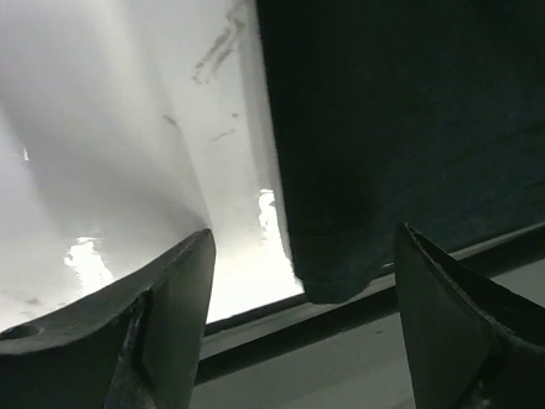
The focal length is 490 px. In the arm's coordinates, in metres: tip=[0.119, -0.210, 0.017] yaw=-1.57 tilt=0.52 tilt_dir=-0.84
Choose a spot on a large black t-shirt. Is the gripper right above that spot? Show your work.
Large black t-shirt: at (478, 42)
Where the gripper would land: (286, 220)
Error right in the image ≈ 0.062 m
Error up in the image ≈ 0.053 m
Image right, in the arm's axes = (cos(yaw), sin(yaw)) = (cos(-1.57), sin(-1.57)) = (0.001, -1.000)
Image up, in the arm's axes = (-sin(yaw), cos(yaw)) = (1.000, 0.001)
Move = error right × image right + error up × image up = 0.062 × (0.001, -1.000) + 0.053 × (1.000, 0.001) = (0.053, -0.062) m
Target = tip + move = (0.119, -0.210) + (0.053, -0.062) = (0.172, -0.272) m
Length of the move = √(0.053² + (-0.062)²) = 0.082 m
Lined up (within 0.02 m)? 0.082 ≥ 0.02, so no
